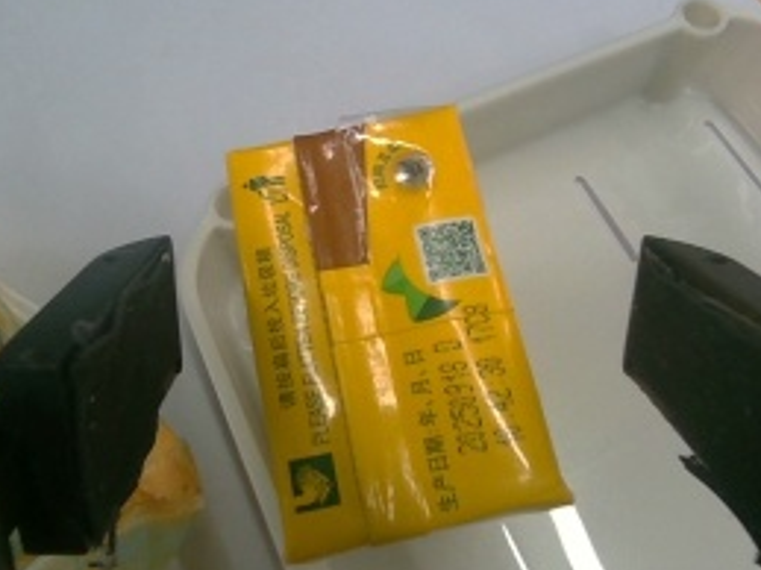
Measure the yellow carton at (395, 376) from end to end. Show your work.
Physical span ≈ 6.0 cm
Endpoints: (343, 130), (428, 526)
Span in pixels = √((428 − 343)² + (526 − 130)²) = 405 px
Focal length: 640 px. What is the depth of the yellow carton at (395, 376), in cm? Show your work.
Depth = focal length × physical span / span in pixels = 640 × 6.0 / 405 = 9.5 cm
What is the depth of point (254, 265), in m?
0.098
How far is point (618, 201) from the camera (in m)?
0.219
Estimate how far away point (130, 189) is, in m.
0.227
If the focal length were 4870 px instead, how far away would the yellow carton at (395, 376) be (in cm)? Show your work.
Depth = focal length × physical span / span in pixels = 4870 × 6.0 / 405 = 72.1 cm
